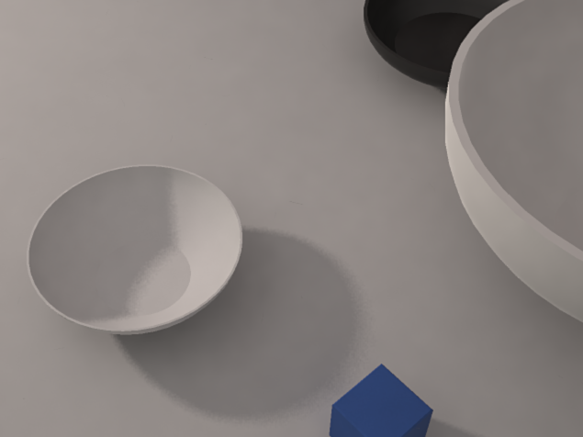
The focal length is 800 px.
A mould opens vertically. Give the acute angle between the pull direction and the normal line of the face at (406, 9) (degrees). 34 deg
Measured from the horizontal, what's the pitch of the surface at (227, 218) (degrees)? 59 deg
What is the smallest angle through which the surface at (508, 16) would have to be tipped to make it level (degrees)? 88 deg
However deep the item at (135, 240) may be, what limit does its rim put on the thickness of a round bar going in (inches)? 4.4 in
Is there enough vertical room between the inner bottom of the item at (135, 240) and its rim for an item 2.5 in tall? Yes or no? no
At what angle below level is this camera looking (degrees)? 49 deg
